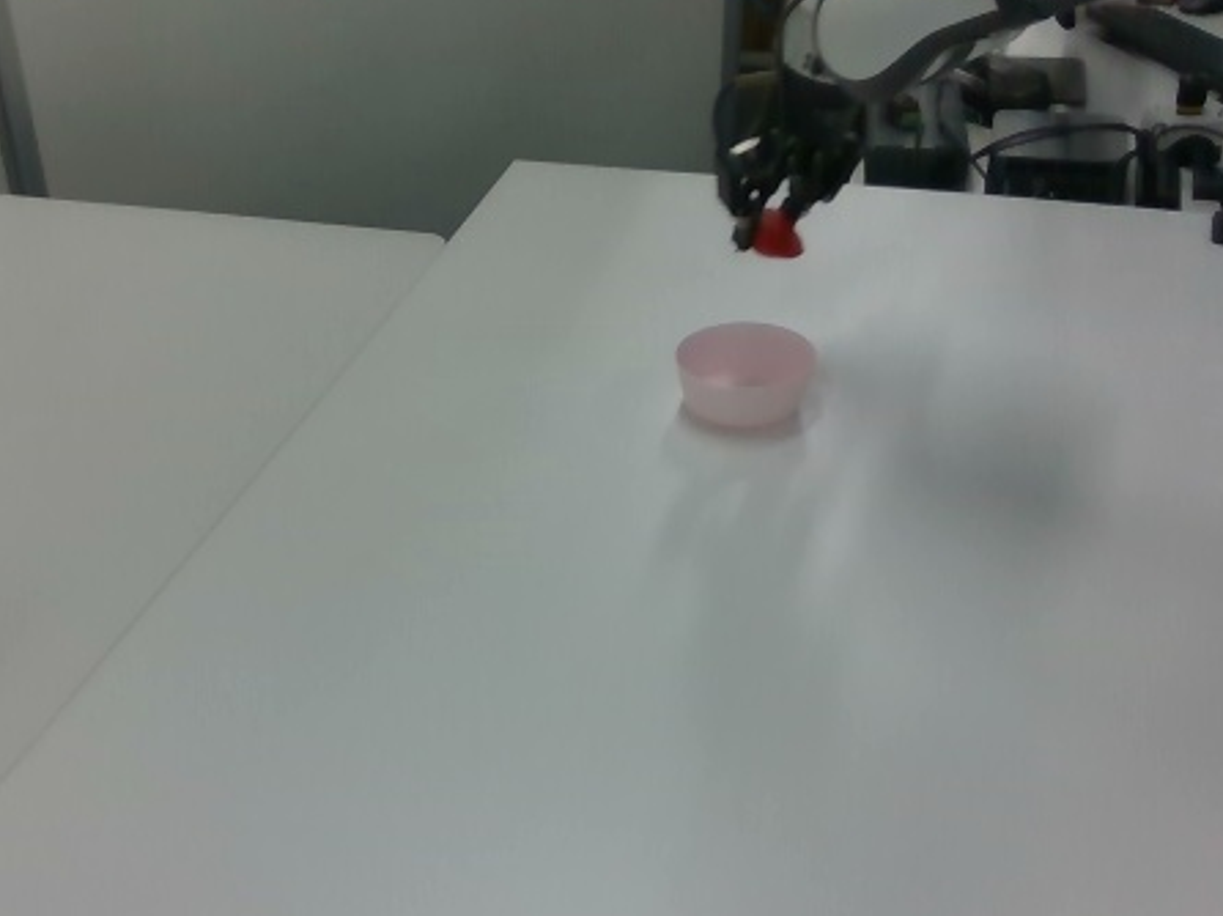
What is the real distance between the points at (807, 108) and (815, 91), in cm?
1.6
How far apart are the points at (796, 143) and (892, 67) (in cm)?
23.1
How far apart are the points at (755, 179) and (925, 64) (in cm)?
27.8
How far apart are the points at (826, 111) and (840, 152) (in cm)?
9.3
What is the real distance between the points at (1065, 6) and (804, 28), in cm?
25.9
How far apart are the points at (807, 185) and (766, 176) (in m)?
0.036
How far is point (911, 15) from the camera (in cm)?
111.7
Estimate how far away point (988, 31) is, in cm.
109.3
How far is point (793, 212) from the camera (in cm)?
144.4
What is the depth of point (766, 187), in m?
1.397
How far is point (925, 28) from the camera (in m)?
1.116
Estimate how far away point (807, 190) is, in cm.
141.4
